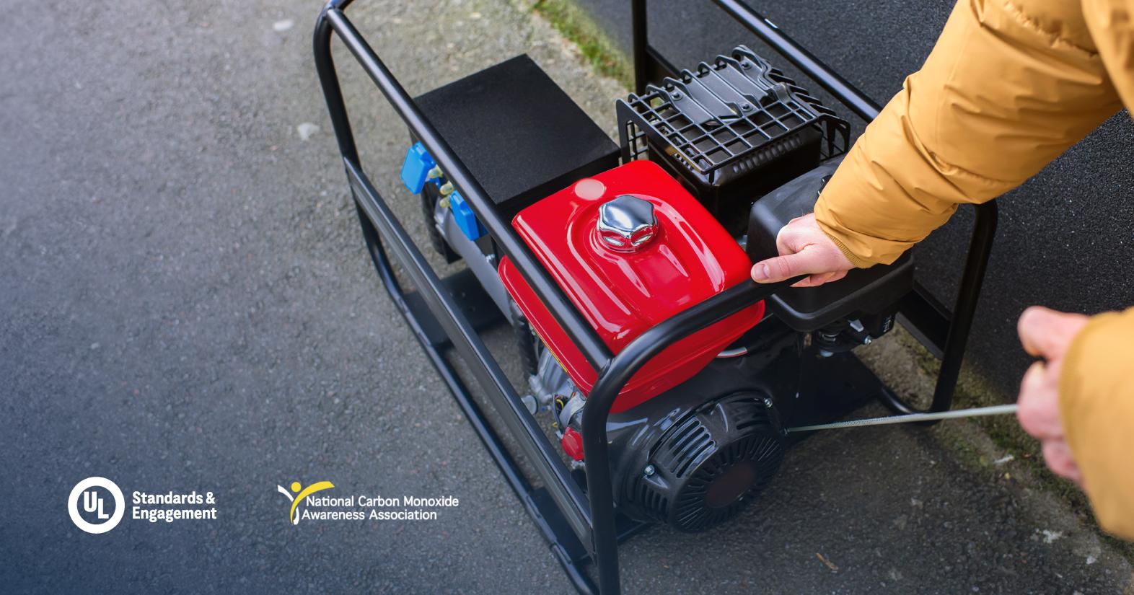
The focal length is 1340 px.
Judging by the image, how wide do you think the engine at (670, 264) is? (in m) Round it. Approximately 0.45 m
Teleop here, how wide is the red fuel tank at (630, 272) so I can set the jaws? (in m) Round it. Approximately 0.25 m
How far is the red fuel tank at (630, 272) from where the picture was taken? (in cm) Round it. Approximately 140 cm
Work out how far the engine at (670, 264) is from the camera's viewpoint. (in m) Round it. Approximately 1.41 m
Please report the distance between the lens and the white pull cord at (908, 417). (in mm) Approximately 1526 mm
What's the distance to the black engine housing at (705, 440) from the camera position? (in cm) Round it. Approximately 149 cm
